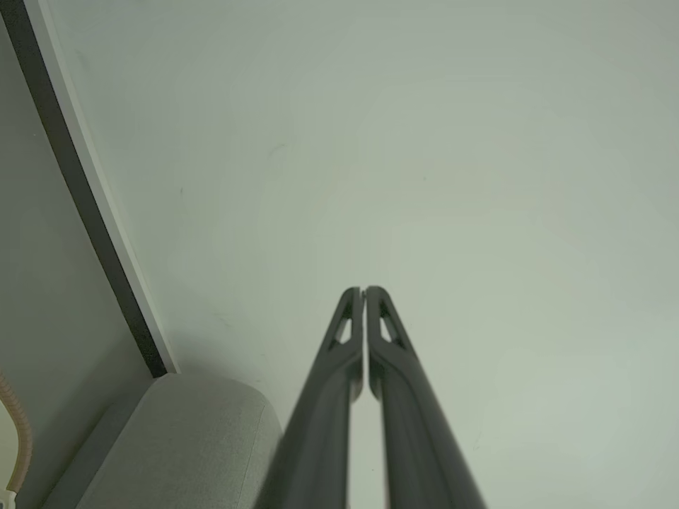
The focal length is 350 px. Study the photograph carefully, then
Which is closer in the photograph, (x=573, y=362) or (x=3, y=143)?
(x=3, y=143)

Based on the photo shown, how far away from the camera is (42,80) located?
528 millimetres

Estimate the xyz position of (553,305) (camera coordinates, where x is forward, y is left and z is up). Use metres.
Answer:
(0.693, -0.444, -0.106)

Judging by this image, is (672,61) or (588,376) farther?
(588,376)

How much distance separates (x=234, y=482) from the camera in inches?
20.87

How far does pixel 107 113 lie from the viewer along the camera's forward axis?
55.8 centimetres

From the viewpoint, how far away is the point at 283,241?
656 millimetres

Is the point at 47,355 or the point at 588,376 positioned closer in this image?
the point at 47,355

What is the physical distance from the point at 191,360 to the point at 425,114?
0.74 metres

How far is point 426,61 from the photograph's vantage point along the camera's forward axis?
0.50 metres

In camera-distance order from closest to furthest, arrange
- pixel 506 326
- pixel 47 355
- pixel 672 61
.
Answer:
1. pixel 672 61
2. pixel 47 355
3. pixel 506 326

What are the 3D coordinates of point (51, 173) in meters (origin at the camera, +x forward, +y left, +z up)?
(0.578, 0.472, 0.133)

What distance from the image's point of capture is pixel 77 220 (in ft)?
2.08

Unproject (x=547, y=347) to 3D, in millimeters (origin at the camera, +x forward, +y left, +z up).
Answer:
(748, -469, -210)

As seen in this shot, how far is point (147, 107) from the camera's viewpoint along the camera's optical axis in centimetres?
55.2

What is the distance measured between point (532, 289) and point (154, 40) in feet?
2.53

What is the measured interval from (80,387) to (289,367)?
0.41m

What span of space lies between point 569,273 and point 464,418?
480 mm

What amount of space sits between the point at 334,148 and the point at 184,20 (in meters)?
0.27

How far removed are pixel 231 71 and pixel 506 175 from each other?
1.515 feet

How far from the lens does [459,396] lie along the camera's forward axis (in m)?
0.85

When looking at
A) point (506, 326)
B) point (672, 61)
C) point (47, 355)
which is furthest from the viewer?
point (506, 326)

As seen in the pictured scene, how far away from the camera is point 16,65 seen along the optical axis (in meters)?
0.51
